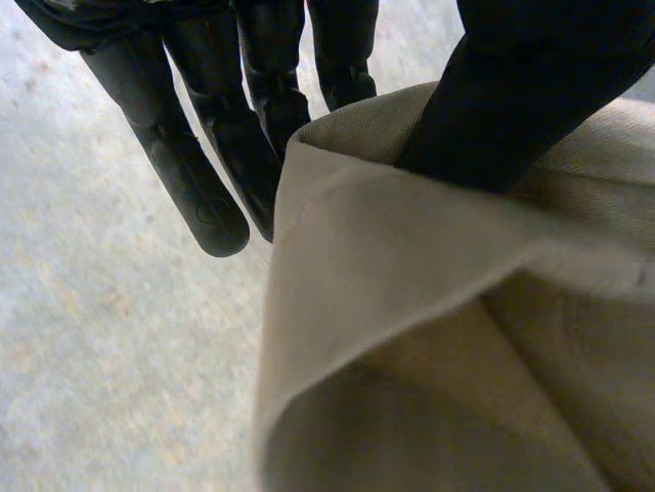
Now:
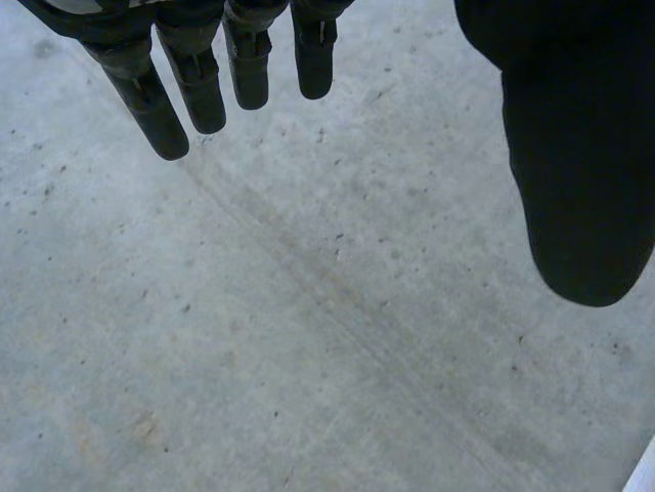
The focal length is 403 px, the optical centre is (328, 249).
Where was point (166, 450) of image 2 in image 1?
[126, 313]
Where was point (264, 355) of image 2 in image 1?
[203, 263]
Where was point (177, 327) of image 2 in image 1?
[141, 231]
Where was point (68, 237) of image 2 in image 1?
[50, 136]
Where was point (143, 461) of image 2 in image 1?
[109, 318]
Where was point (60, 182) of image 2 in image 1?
[42, 81]
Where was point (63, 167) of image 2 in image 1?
[45, 66]
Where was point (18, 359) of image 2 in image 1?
[9, 229]
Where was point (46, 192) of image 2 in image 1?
[28, 86]
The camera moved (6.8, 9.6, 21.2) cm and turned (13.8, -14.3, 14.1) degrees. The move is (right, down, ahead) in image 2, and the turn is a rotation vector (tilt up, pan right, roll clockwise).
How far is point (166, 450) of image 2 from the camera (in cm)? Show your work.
Same point in image 1: (126, 313)
Lens distortion: small
Corrected for the turn = (126, 313) rotated by (-13.8, 14.3, -14.1) degrees = (261, 444)
Shift in x = 261 − 166 = 95 px
Pixels from centre = 261 − 328 = -67 px
Depth = (focal length × move right − pixels from centre × move ahead) ÷ shift = (403 × 6.8 − (-67) × 21.2) ÷ 95 = (2740.4 − (-1420.4)) ÷ 95 = 4160.8 ÷ 95 = 43.8 cm
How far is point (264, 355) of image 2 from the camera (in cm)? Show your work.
Same point in image 1: (203, 263)
Lens distortion: small
Corrected for the turn = (203, 263) rotated by (-13.8, 14.3, -14.1) degrees = (323, 378)
Shift in x = 323 − 264 = 59 px
Pixels from centre = 323 − 328 = -5 px
Depth = (focal length × move right − pixels from centre × move ahead) ÷ shift = (403 × 6.8 − (-5) × 21.2) ÷ 59 = (2740.4 − (-106)) ÷ 59 = 2846.4 ÷ 59 = 48.2 cm
